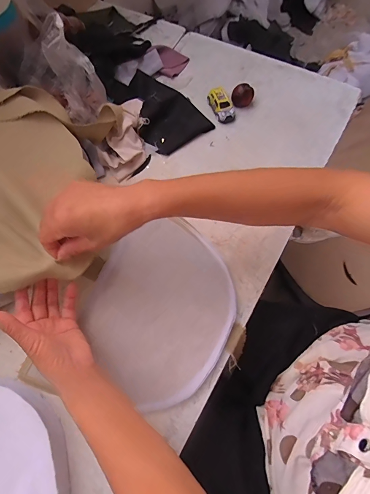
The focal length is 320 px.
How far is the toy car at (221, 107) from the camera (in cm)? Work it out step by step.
Opposite edges: (212, 88), (231, 122)
Real span ≈ 6.4 cm
Apparent span = √((231 − 212)² + (122 − 88)²) = 39 px
Depth = focal length × real span / apparent span = 320 × 6.4 / 39 = 52.5 cm
